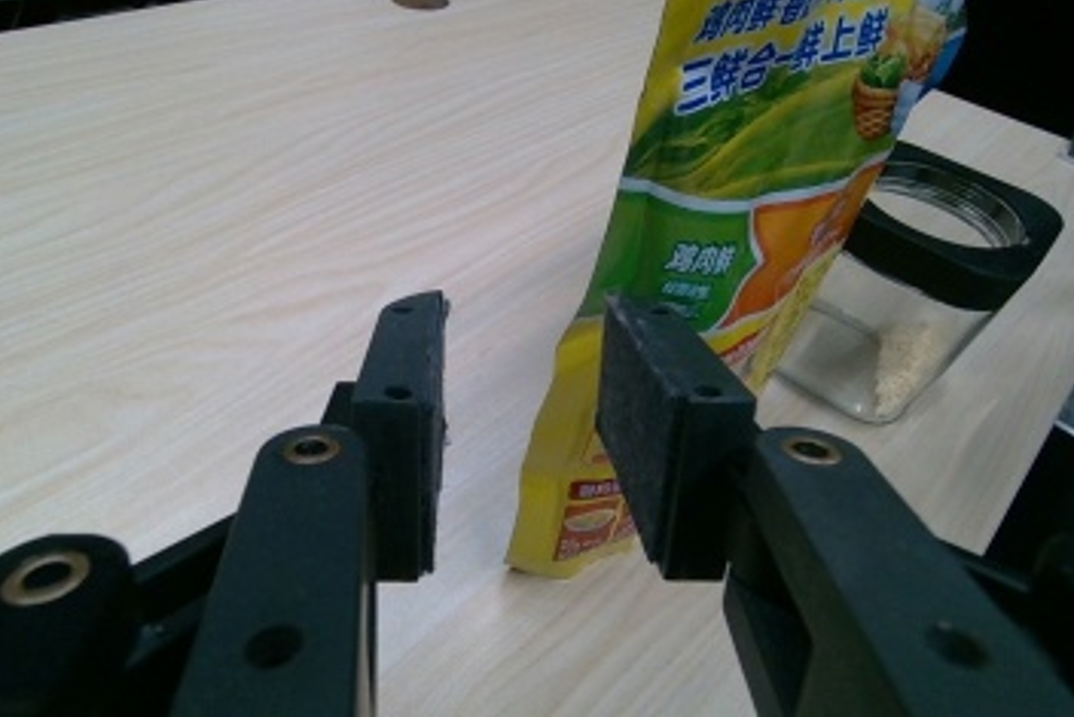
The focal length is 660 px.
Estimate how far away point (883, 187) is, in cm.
26.5
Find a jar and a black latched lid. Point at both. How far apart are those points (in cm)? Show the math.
Jar: at (935, 263), depth: about 21.3 cm
Black latched lid: at (971, 279), depth: about 20.9 cm
Gap in the image plane: about 1.0 cm
Depth gap = 21.3 - 20.9 = 0.4 cm
Distance = sqrt(gap in the image plane^2 + depth gap^2) = sqrt(1.0^2 + 0.4^2) = 1.1 cm
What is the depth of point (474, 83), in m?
0.45
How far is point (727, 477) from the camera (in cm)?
8.2
